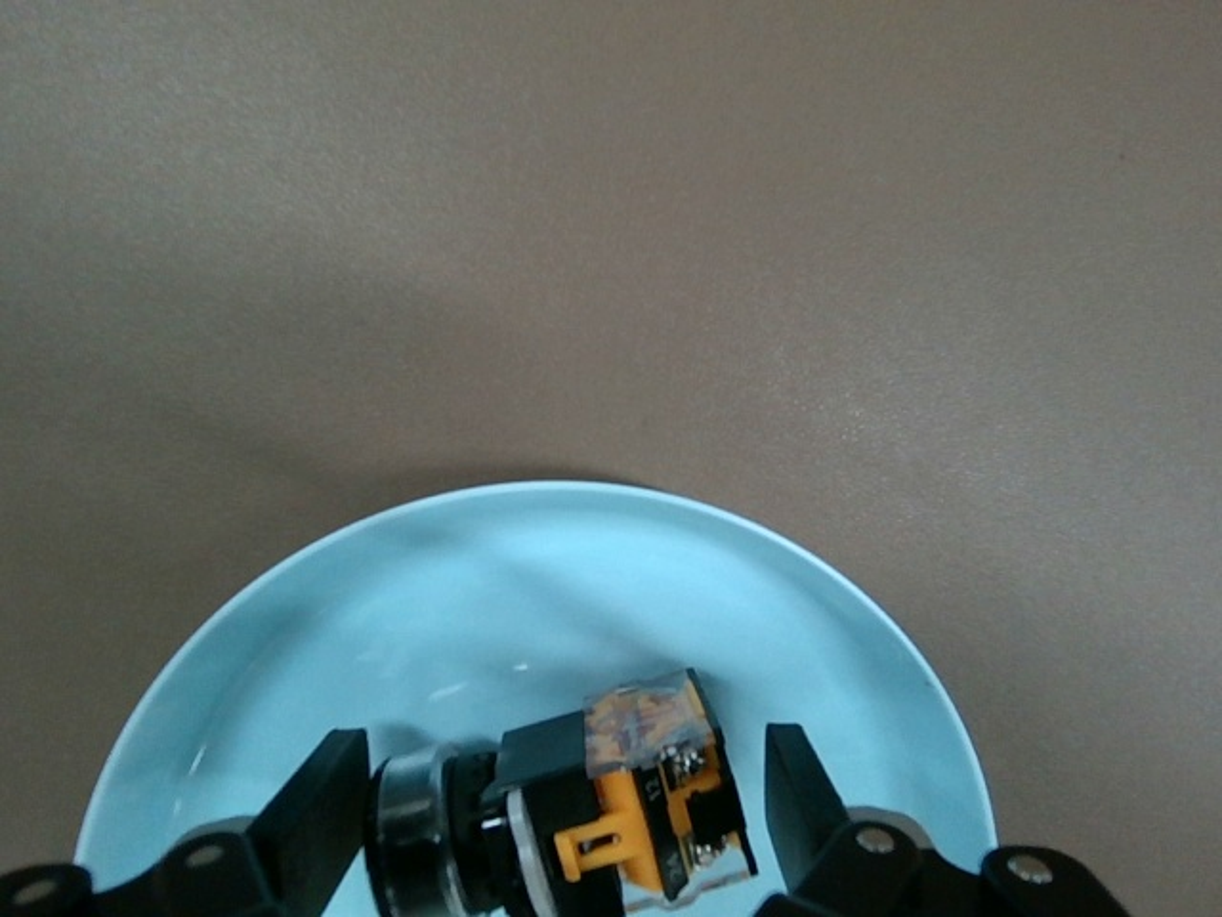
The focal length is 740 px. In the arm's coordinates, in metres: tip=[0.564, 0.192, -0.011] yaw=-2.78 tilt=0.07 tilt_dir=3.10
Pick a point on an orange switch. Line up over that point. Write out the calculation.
Orange switch: pixel (573, 814)
Going straight down, the gripper lands at: (570, 746)
Gap right in the image ≈ 0.000 m
Gap up in the image ≈ 0.006 m (measured in the arm's xy plane; from this camera angle, the point appears below the landing spot)
Image right, in the arm's axes = (cos(yaw), sin(yaw)) = (cos(-2.78), sin(-2.78)) = (-0.935, -0.354)
Image up, in the arm's axes = (-sin(yaw), cos(yaw)) = (0.354, -0.935)
Move = gap right × image right + gap up × image up = 0.000 × (-0.935, -0.354) + 0.006 × (0.354, -0.935) = (0.002, -0.006) m
Goal = tip + move = (0.564, 0.192) + (0.002, -0.006) = (0.566, 0.186) m
Length of the move = √(0.002² + (-0.006)²) = 0.006 m
Already lined up (within 0.02 m)? 0.006 < 0.02, so yes
